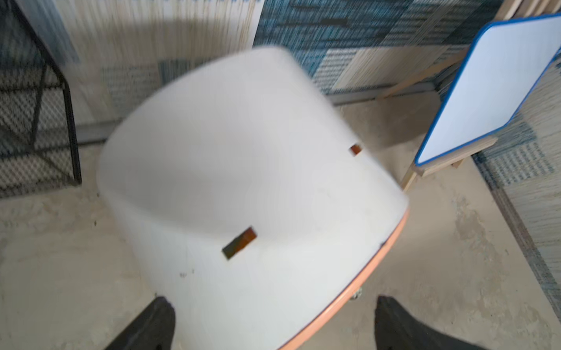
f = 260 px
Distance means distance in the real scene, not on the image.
Operator: How far is the spot at (265, 157) from the spot at (110, 87)?
Robot: ~11.7 inches.
Operator: how far away is the spot at (354, 171) from the spot at (504, 110)
Robot: ~19.4 inches.
Operator: Using depth, how far is the spot at (42, 258) from the spot at (165, 10)?
Robot: ~12.0 inches.
Operator: Say the depth of the spot at (11, 298).
Robot: ~11.5 inches.
Operator: Is the spot at (354, 171) farther from the camera than the spot at (42, 258), or is it the other way around?
Robot: The spot at (42, 258).
Operator: The spot at (110, 87) or the spot at (165, 10), which one's closer?
Robot: The spot at (165, 10).
Operator: Can you tell me whether the spot at (504, 110) or the spot at (265, 157) is closer to the camera?
Robot: The spot at (265, 157).
